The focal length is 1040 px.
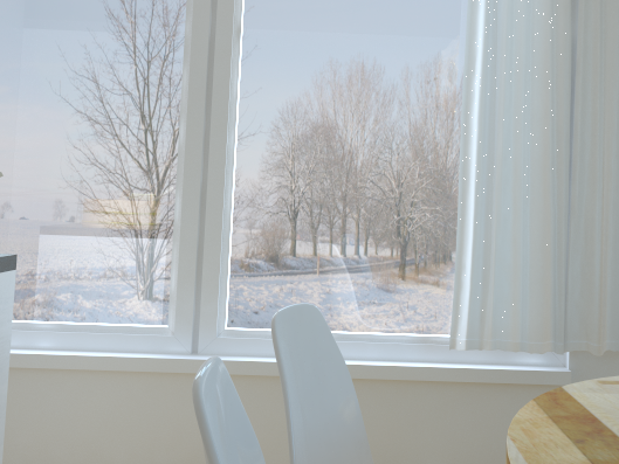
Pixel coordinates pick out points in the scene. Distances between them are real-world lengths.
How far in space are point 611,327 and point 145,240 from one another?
5.65ft

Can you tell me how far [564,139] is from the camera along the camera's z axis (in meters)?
3.66

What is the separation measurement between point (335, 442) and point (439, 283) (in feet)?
5.51

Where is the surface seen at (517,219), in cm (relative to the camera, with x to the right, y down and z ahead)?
(74, -4, 367)

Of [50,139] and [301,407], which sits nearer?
[301,407]

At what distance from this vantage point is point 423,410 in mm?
3813

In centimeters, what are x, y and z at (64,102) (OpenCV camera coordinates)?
(-91, -49, 393)

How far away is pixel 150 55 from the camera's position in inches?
154

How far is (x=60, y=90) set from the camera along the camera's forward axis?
12.9 feet

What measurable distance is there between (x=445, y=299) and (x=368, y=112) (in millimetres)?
758

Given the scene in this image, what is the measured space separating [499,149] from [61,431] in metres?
1.85

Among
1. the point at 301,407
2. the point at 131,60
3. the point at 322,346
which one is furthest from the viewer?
the point at 131,60

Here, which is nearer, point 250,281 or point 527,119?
point 527,119

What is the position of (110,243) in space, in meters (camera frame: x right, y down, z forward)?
(-0.73, 0.04, 3.93)

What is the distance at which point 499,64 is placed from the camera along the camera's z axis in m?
3.71

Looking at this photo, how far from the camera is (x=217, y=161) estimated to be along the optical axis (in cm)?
388

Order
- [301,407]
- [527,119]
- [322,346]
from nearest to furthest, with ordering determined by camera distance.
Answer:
[301,407] → [322,346] → [527,119]

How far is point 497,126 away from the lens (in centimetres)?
369

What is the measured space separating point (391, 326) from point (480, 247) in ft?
1.54

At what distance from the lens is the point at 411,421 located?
3.82 m

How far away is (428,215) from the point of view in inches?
153

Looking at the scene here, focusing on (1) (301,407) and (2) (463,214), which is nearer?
(1) (301,407)

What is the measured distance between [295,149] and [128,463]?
49.8 inches
